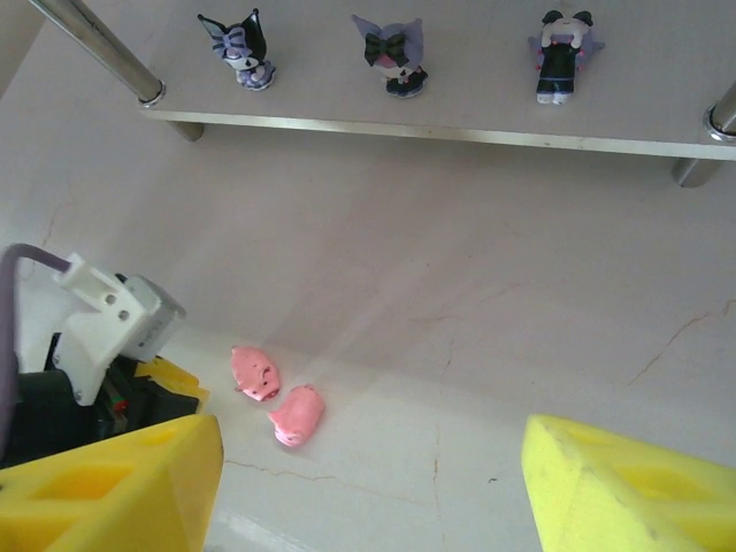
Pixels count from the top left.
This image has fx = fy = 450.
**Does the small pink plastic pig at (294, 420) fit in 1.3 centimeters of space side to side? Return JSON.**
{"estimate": false}

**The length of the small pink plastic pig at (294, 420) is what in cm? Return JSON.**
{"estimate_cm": 4.5}

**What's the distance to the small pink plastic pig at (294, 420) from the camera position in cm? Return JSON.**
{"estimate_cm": 33.6}

